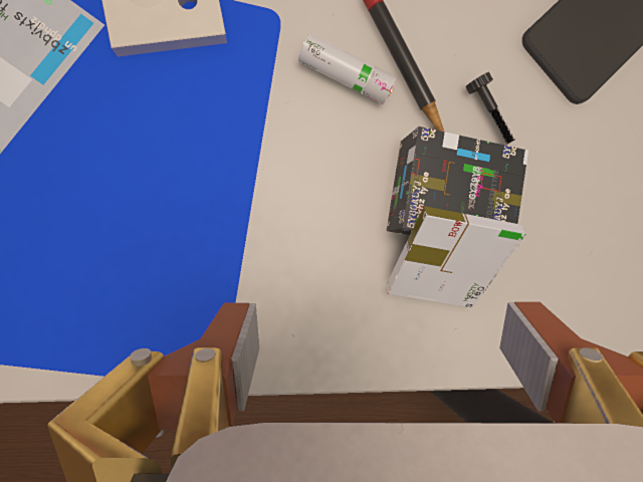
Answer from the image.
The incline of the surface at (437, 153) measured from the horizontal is 0°.
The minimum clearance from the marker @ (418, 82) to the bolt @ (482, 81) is 3 cm.
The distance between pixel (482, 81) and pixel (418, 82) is 5 cm.
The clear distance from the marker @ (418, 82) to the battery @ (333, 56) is 1 cm.
